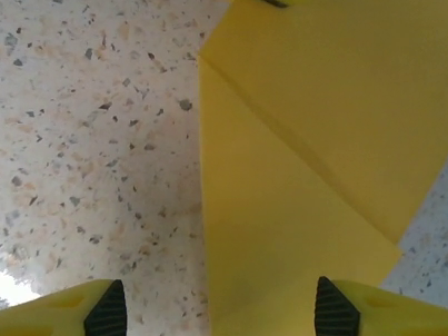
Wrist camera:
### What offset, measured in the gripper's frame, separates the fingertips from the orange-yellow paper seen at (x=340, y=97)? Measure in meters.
The fingertips need to go 0.036 metres right, 0.026 metres up and 0.055 metres forward.

